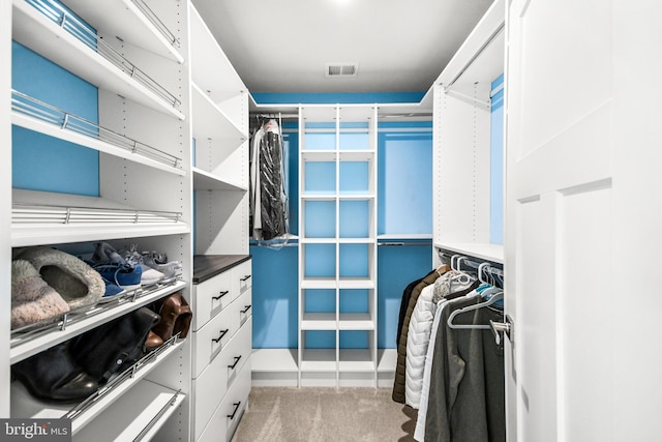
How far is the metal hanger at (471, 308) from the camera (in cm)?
133.1
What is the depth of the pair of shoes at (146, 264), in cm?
117.7
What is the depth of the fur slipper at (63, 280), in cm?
84.3
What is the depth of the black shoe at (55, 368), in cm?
82.7
